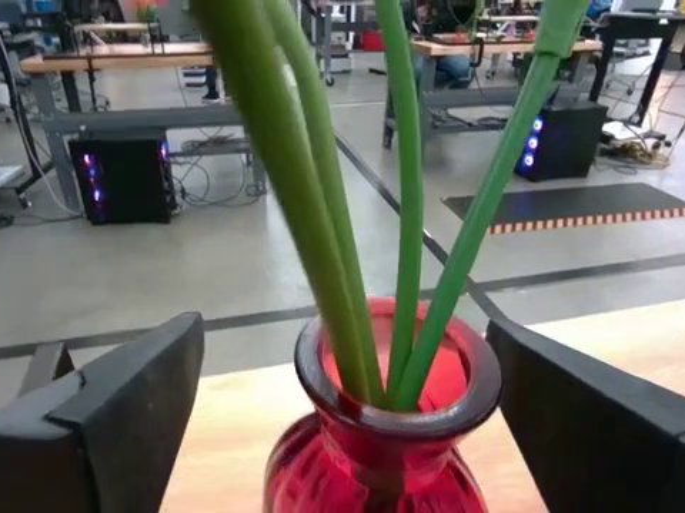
> How far from the camera would you say the spot at (562, 201) is? Answer in cm.
291
> Please verify whether the lens is less than 100 centimetres from the spot at (249, 285).
no
> At what distance from the camera does the spot at (201, 231) appear? Answer in cm.
245
> What distance is there between the spot at (126, 116) and the spot at (201, 231)? Answer in cm.
74
> whats closer to the camera the spot at (72, 167) or the spot at (590, 191)
spot at (72, 167)
> Depth estimate for the spot at (671, 359), please. Answer in cm.
25
> does the camera sit more than 410 centimetres from the spot at (126, 116)
no
